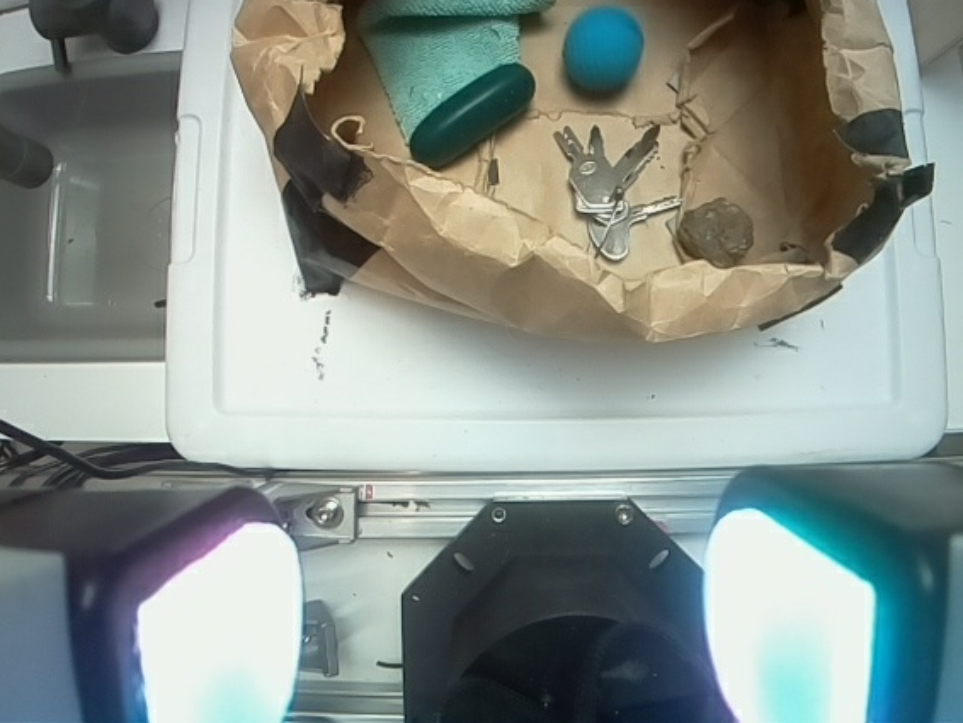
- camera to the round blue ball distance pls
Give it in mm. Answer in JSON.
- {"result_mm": 260}
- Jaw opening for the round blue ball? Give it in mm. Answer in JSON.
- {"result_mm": 37}
